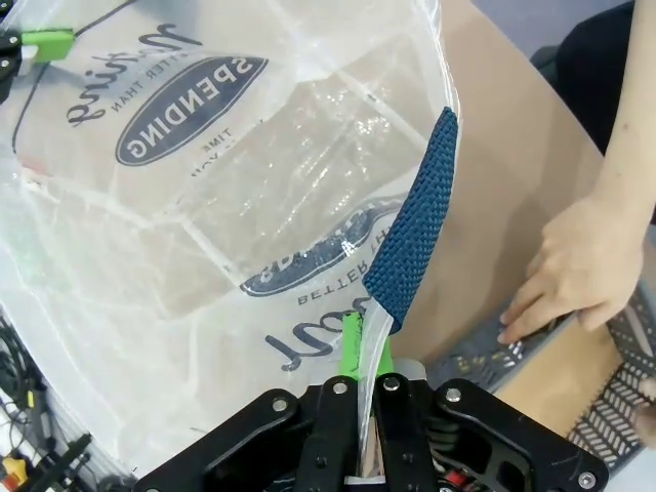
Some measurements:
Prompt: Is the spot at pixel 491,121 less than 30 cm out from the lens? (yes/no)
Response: no

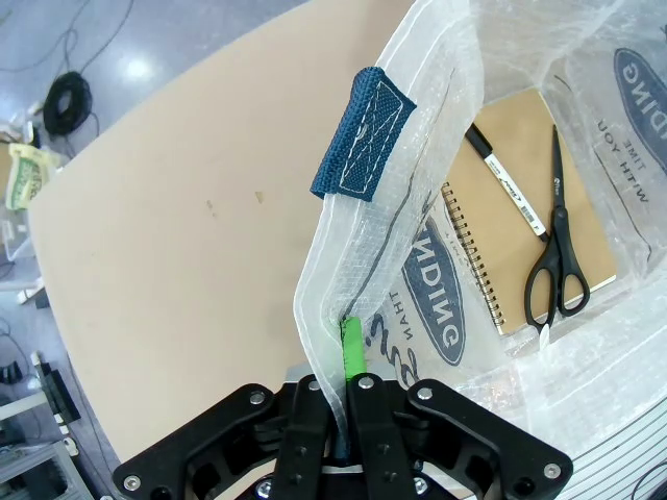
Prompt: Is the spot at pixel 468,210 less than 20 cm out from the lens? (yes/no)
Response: no

